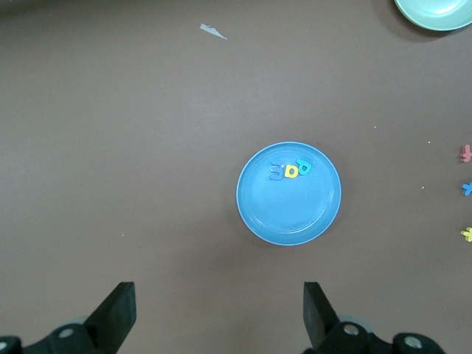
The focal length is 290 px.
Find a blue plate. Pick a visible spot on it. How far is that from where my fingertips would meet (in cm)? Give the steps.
Where the fingertips would meet: pixel (220, 288), depth ≈ 16.4 cm
Blue plate: pixel (289, 184), depth ≈ 55.1 cm
Ahead = object depth - fingertip depth = 55.1 - 16.4 = 38.7 cm
Right of the fingertips ≈ 10.9 cm
Down from the fingertips ≈ -5.5 cm
Distance = sqrt(ahead^2 + right^2 + down^2) = sqrt(38.7^2 + 10.9^2 + (-5.5)^2) = 40.6 cm
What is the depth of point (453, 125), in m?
0.544
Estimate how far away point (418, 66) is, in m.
0.533
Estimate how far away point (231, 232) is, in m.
0.566
